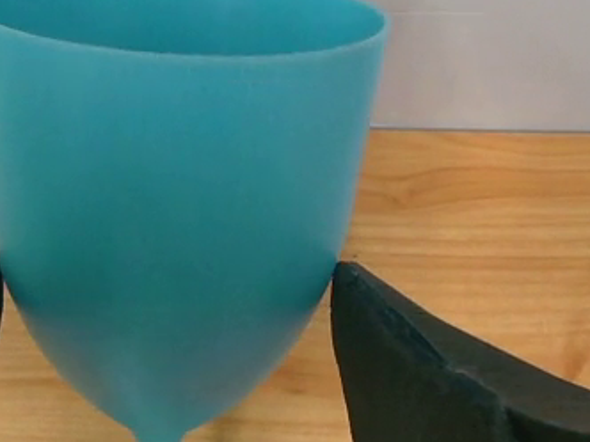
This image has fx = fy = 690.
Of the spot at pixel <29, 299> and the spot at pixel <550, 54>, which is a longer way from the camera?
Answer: spot at pixel <550, 54>
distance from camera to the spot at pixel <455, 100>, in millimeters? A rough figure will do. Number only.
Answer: 248
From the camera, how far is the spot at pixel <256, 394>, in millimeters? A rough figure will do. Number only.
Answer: 248
